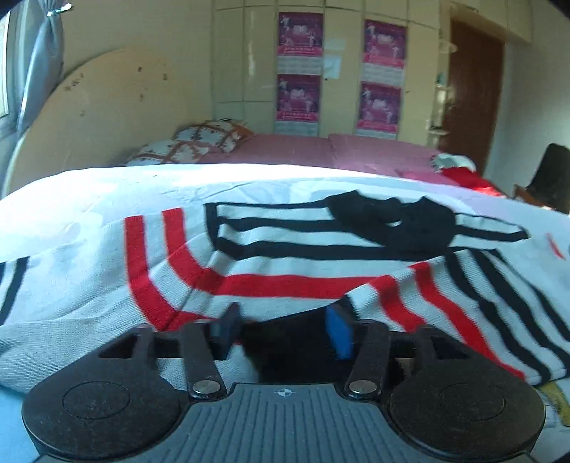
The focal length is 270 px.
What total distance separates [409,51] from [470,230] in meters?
2.45

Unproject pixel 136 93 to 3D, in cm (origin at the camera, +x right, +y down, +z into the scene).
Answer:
(-75.5, -78.3, 100.5)

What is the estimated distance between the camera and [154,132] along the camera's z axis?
1.25 m

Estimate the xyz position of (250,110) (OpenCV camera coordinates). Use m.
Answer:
(-0.323, -1.244, 2.137)

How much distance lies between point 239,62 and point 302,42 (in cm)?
57.2

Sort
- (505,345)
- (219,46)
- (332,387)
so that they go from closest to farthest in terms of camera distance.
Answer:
(332,387)
(505,345)
(219,46)

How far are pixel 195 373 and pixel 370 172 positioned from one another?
1112 mm

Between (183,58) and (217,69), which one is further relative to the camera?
(217,69)

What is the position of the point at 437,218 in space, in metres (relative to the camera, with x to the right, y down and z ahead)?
(0.152, -0.032, 0.237)

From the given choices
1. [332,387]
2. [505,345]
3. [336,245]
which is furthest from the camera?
[336,245]

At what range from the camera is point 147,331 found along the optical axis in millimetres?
85

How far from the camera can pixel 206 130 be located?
1.41 meters

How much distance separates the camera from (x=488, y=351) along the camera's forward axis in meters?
0.11

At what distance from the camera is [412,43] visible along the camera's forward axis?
1.63m

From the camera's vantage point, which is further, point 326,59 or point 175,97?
point 326,59

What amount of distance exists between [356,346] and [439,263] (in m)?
0.11

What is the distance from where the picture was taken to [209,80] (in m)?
1.93

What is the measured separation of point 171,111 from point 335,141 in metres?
1.05

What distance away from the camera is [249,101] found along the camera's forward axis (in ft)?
6.85

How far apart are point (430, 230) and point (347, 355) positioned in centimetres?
17.4

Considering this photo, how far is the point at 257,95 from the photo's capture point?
80.78 inches

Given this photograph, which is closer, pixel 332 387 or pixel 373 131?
pixel 332 387

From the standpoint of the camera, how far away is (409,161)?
126.4 centimetres
